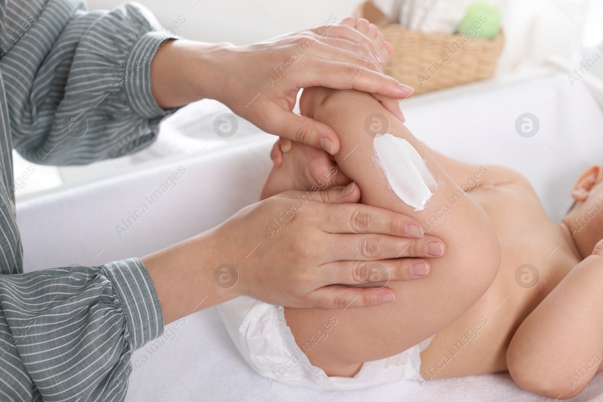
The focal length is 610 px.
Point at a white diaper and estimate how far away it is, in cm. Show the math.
Location: (292, 361)
Endpoints: (222, 319), (419, 384)
Apparent span = sqrt((419 - 222)^2 + (384 - 319)^2) = 207 px
Real span ≈ 14.0 cm
Depth = focal length * real span / apparent span = 610 * 14.0 / 207 = 41.3 cm
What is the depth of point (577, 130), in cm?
60.5
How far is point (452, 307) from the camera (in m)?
0.37
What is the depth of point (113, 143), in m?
0.48
